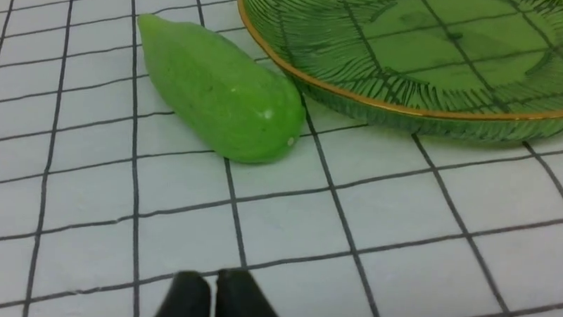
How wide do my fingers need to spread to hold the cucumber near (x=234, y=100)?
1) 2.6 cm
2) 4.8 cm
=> 2
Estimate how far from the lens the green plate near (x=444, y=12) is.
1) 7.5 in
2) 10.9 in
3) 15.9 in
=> 3
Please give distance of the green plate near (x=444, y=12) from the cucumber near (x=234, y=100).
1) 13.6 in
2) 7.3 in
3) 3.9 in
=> 2
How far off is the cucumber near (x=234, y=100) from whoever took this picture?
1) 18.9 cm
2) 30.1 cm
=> 2
